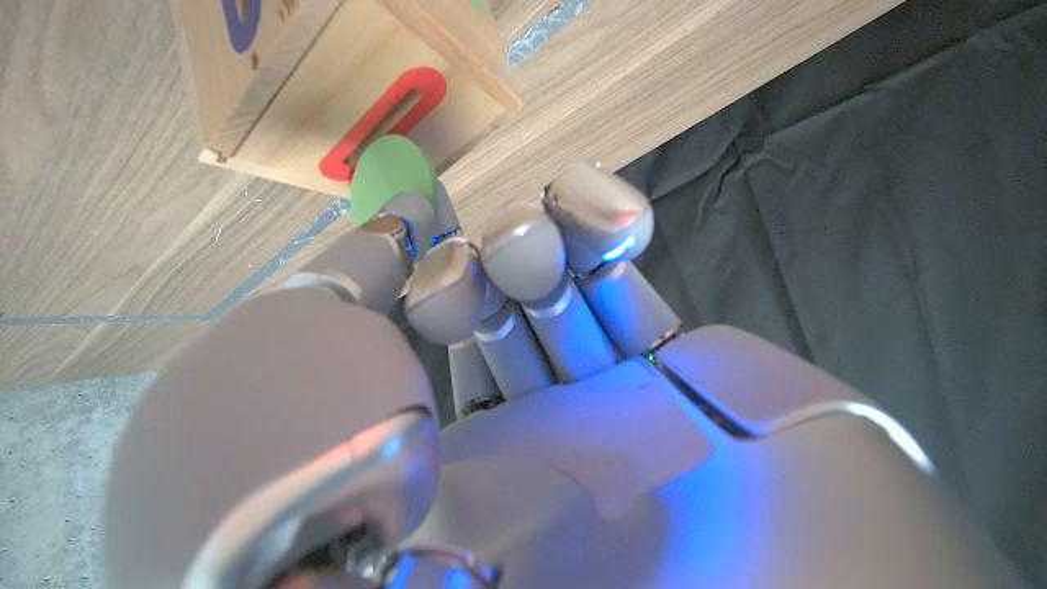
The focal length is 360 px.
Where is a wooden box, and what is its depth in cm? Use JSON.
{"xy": [321, 74], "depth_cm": 11.5}
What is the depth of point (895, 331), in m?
0.397
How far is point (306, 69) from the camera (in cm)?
11.2
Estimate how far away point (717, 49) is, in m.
0.327
